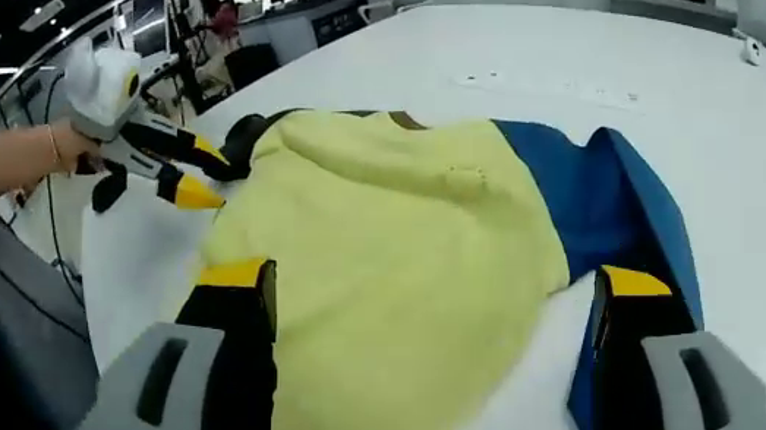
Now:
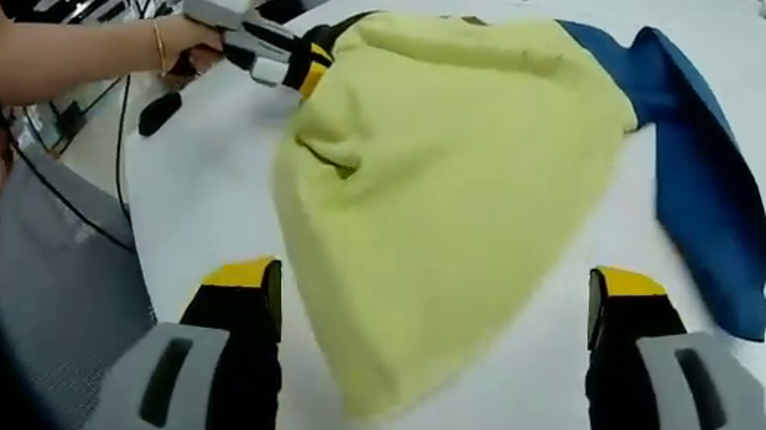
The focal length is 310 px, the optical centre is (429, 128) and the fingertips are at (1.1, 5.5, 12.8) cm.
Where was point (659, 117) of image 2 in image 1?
[600, 263]
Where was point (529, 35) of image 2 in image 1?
[456, 149]
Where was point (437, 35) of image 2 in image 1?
[355, 147]
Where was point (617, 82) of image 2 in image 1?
[552, 217]
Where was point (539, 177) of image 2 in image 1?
[432, 356]
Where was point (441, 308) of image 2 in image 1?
out of view
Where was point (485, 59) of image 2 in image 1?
[402, 182]
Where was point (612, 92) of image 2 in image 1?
[544, 233]
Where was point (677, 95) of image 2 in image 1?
[627, 230]
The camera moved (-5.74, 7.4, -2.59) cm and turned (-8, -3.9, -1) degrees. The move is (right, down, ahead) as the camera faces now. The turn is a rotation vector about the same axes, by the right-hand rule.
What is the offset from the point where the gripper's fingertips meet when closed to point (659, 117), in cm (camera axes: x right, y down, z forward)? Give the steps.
In image 1: (600, 263)
Lens distortion: too large to triangulate
Estimated depth ≈ 19.0 cm
Right of the camera ≈ 17.7 cm
Down from the camera ≈ -0.8 cm
From the fingertips = (right, down, depth) - fingertips = (17.7, -0.8, 19.0) - (1.1, 5.5, 12.8) = (16.6, -6.3, 6.2) cm
Between the fingers? no
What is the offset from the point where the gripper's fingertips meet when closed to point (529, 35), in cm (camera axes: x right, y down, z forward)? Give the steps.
In image 1: (456, 149)
Lens distortion: too large to triangulate
Estimated depth ≈ 29.4 cm
Right of the camera ≈ 10.1 cm
Down from the camera ≈ -9.4 cm
From the fingertips = (right, down, depth) - fingertips = (10.1, -9.4, 29.4) - (1.1, 5.5, 12.8) = (9.0, -14.9, 16.6) cm
Between the fingers? no
